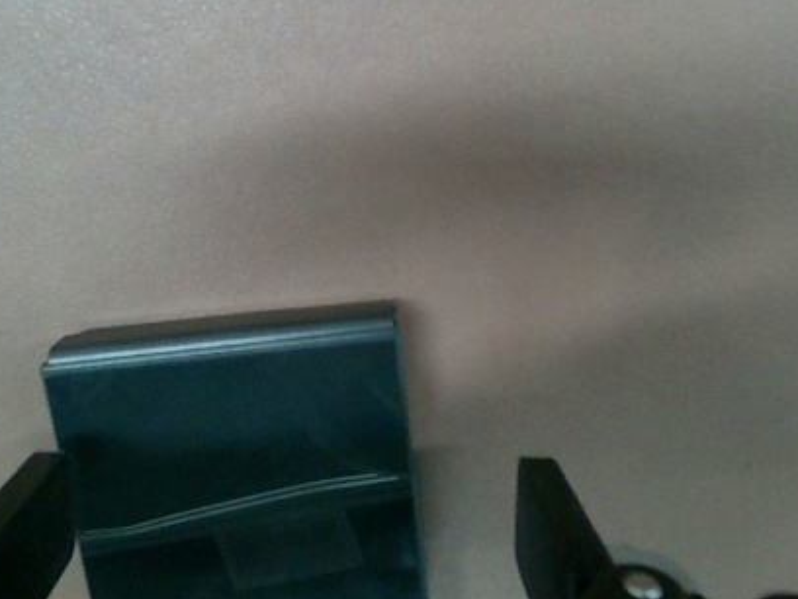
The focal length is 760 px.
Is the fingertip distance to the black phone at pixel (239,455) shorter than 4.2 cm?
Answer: yes
